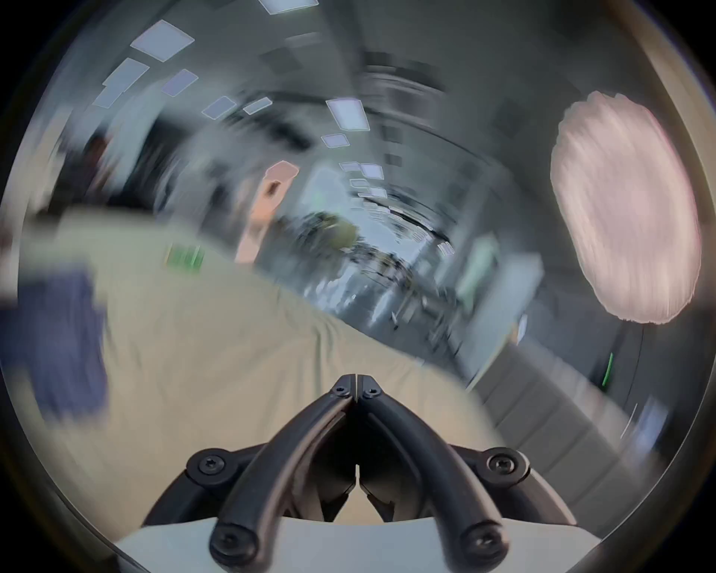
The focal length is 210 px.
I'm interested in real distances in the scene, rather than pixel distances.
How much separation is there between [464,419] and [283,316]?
0.923 metres

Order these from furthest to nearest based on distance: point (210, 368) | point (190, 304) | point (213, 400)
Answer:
point (190, 304) > point (210, 368) > point (213, 400)

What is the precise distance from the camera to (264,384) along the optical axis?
1.214 feet

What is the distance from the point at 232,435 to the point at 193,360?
15.2cm

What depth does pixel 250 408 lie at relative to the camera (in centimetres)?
30.1

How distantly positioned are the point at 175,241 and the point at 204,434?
25.39 inches

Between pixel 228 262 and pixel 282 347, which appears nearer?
pixel 282 347

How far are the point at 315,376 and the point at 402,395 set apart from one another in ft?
1.210

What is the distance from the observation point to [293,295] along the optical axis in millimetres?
828

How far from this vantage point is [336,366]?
591 millimetres

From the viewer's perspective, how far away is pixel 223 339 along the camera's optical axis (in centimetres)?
39.1

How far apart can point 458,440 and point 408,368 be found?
430 millimetres

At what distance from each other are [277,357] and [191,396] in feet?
0.792

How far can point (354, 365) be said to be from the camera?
0.665 metres

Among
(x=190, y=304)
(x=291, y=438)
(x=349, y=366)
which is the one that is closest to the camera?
(x=291, y=438)

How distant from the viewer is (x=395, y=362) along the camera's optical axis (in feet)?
3.001

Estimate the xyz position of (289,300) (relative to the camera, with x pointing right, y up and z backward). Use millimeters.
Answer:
(-259, -52, -764)

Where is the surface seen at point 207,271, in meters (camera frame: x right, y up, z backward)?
(-0.466, 0.047, -0.548)

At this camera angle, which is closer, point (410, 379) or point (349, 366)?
point (349, 366)

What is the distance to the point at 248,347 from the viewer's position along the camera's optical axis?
42.8cm

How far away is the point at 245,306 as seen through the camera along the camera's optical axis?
54.8 cm

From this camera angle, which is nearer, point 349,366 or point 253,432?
point 253,432

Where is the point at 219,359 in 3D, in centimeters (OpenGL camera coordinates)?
(-27.1, -14.1, -33.9)
